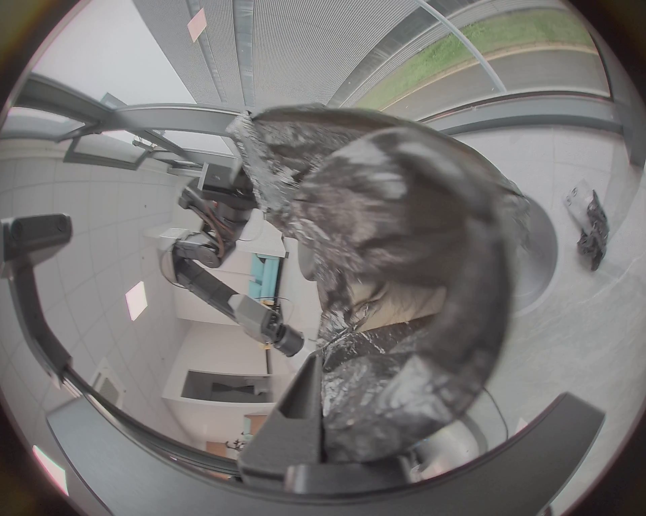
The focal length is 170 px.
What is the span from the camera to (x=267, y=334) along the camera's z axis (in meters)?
0.449
